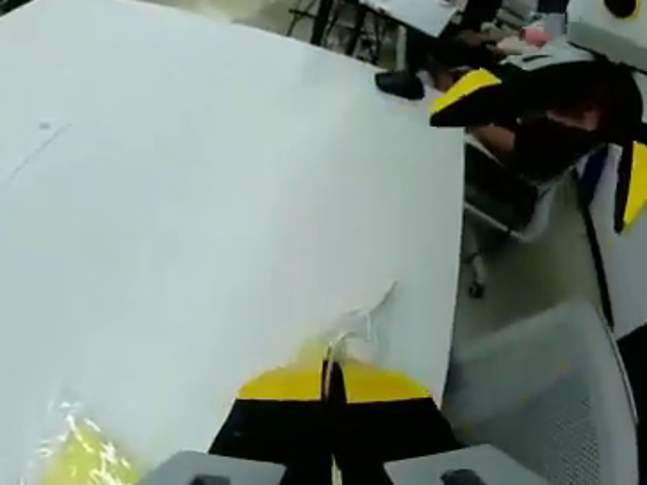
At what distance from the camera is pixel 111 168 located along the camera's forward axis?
0.411 m

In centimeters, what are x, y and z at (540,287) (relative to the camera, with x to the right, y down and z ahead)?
(98.7, 24.1, 152.1)

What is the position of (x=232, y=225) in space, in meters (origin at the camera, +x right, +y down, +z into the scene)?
(-0.099, -0.017, 0.406)

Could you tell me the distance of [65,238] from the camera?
13.43 inches

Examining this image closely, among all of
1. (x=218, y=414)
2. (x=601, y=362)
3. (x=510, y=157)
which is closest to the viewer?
(x=601, y=362)

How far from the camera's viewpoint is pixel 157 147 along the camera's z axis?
448mm

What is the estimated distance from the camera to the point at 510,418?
0.917 feet

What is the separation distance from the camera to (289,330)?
1.150ft

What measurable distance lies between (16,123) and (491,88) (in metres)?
0.609

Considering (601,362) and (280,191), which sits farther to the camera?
(280,191)

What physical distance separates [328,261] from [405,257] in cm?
9.2

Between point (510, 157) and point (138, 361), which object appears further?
point (510, 157)

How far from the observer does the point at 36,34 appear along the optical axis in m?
0.560

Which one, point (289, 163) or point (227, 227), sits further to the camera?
point (289, 163)

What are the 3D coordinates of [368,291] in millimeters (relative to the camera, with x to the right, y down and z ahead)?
(46, 52, 394)

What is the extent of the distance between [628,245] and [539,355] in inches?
69.42

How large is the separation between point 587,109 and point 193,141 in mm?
447

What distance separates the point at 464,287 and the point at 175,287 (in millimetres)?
1297

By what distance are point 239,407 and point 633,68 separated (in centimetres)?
26.2

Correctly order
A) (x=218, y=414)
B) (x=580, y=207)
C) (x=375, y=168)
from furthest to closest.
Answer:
(x=580, y=207) > (x=375, y=168) > (x=218, y=414)

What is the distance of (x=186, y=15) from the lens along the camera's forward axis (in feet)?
2.309

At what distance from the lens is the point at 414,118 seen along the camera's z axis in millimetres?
612

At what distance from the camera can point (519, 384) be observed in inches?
11.33
